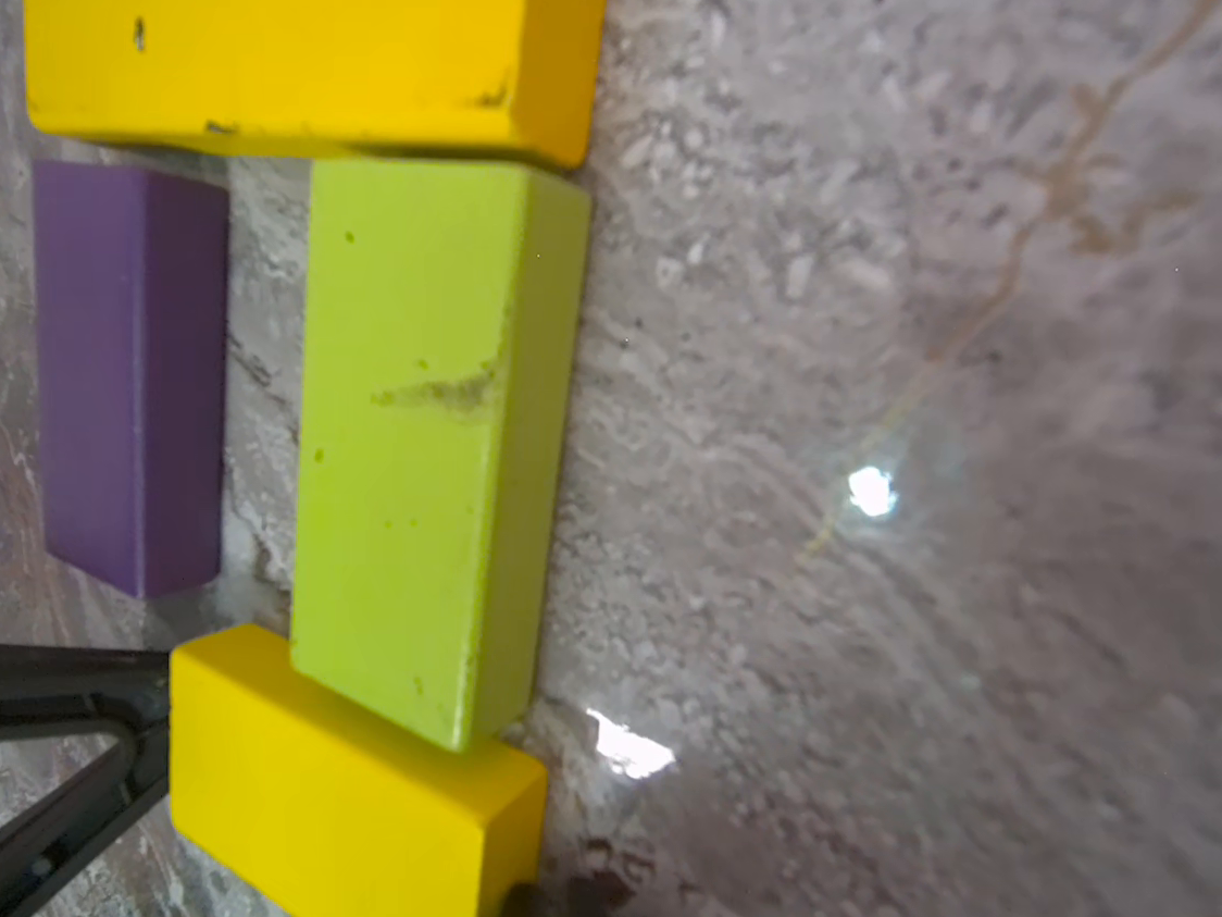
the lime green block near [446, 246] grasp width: 1.3 inches
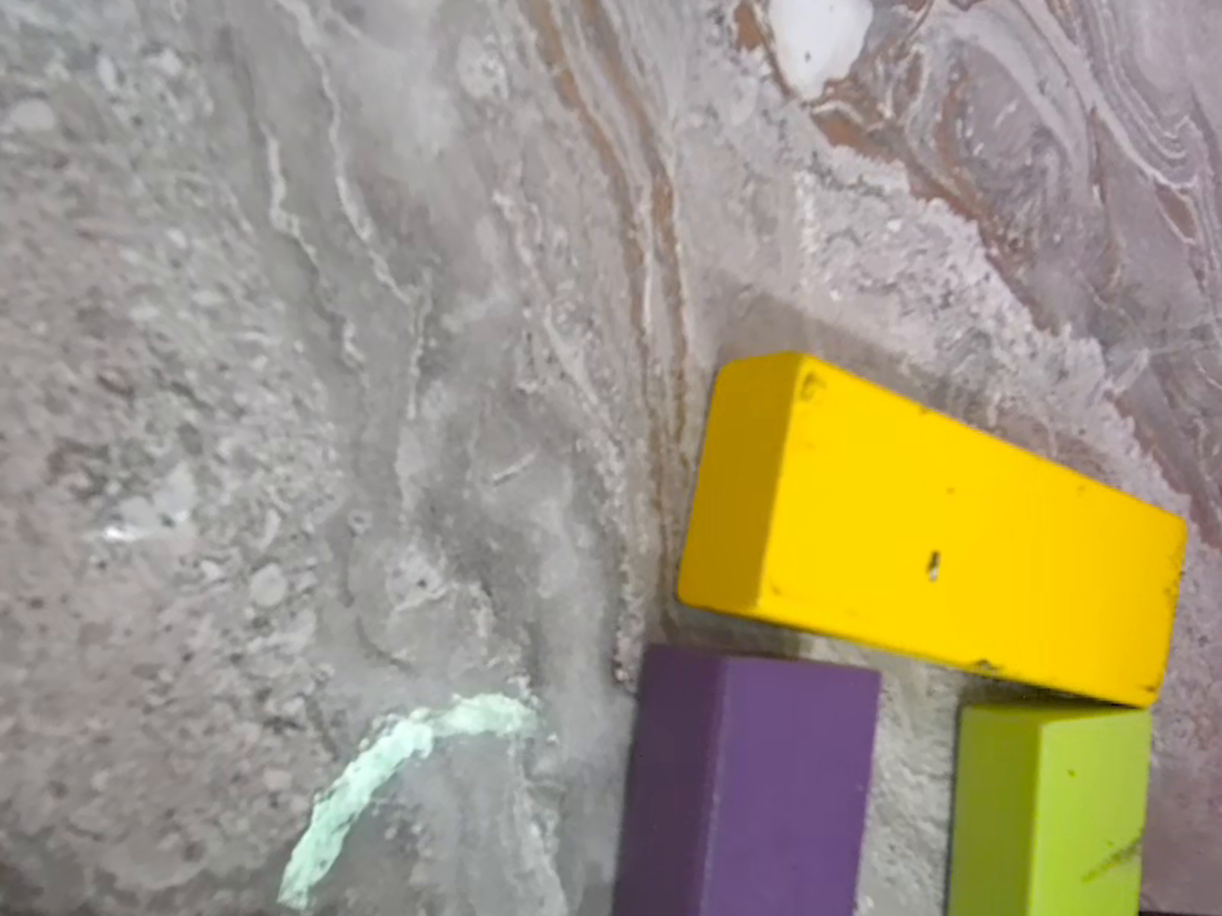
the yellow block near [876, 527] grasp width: 1.2 inches
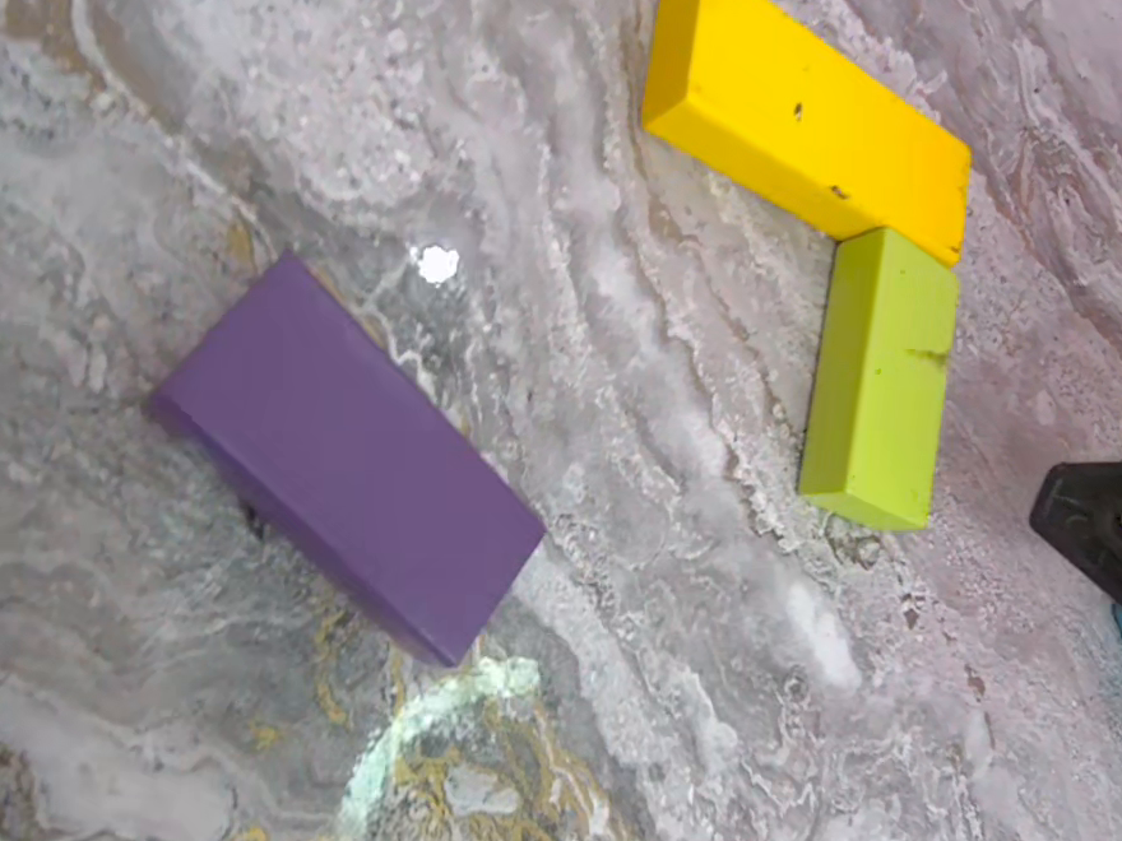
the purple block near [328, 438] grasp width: 1.2 inches
